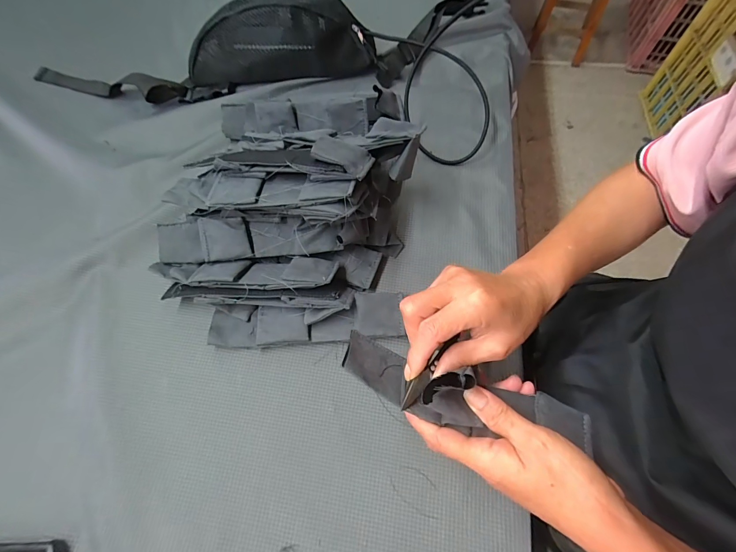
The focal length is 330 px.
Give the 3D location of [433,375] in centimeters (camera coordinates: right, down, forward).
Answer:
(4.7, 7.2, 24.0)

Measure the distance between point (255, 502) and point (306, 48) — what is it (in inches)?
22.70

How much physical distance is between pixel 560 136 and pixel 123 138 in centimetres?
164.7

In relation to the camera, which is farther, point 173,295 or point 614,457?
point 173,295

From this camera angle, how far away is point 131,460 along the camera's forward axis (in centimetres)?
30.2

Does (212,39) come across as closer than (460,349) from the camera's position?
No

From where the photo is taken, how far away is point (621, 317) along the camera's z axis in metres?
0.299

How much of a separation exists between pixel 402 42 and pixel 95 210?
48.9 cm

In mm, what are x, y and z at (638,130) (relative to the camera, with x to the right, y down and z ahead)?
(1252, -674, 1535)

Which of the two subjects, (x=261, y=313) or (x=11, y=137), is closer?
(x=261, y=313)

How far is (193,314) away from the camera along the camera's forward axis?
14.38 inches

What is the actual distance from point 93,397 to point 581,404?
470 millimetres

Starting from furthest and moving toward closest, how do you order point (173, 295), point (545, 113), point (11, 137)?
point (545, 113), point (11, 137), point (173, 295)

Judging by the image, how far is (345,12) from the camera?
1.635 ft

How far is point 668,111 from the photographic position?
1.439 metres

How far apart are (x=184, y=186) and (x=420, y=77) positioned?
0.377 m

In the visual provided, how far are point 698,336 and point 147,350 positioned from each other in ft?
1.514

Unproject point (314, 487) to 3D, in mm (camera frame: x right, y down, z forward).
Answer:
(-47, 185, 289)

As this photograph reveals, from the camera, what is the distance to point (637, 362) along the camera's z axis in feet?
0.866

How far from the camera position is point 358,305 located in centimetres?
33.8

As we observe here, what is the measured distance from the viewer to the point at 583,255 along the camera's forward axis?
10.88 inches

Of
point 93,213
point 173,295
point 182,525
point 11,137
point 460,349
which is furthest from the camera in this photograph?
point 11,137

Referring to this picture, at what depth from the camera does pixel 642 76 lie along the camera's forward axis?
1606 mm
